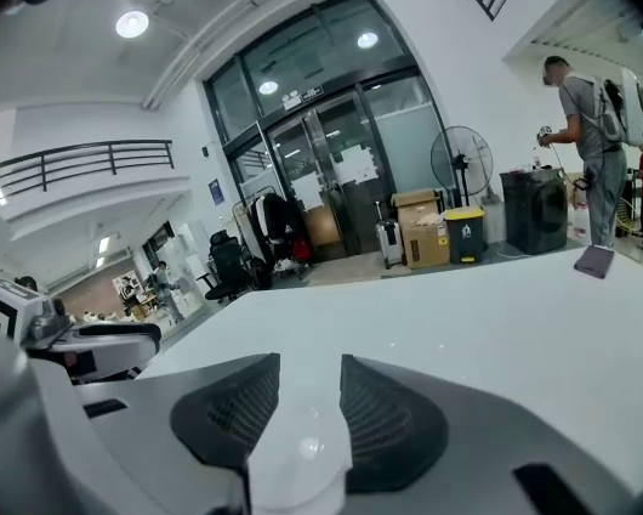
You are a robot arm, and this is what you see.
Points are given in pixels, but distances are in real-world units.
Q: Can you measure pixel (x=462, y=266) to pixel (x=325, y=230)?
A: 2.04 metres
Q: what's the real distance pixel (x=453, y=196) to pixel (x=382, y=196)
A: 1.04 metres
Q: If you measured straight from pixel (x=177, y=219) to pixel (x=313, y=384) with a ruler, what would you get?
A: 4.99 metres
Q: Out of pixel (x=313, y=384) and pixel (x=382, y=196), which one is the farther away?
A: pixel (x=382, y=196)
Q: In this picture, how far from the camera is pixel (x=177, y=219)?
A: 3.67 metres
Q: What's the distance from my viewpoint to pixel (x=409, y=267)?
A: 1.99 metres
